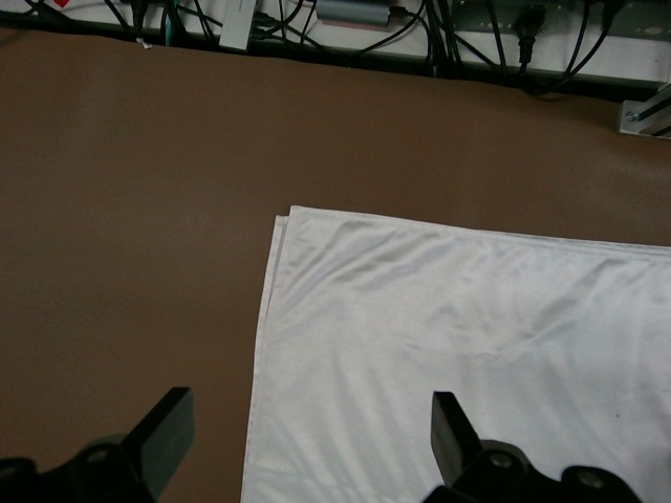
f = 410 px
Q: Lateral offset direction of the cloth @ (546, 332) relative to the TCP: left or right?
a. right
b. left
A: a
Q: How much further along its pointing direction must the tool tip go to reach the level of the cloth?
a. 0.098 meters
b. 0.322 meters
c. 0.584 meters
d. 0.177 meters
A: b
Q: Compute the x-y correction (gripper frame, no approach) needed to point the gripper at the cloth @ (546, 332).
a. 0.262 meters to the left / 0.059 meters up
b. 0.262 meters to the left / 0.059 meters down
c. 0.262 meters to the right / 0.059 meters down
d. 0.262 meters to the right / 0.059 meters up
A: c
